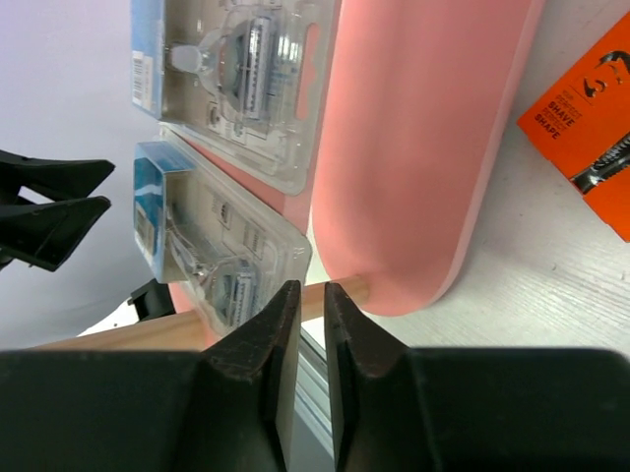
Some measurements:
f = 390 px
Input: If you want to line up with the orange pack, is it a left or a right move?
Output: I'm going with right.
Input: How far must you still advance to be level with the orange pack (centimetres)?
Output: Estimated 11.3 cm.
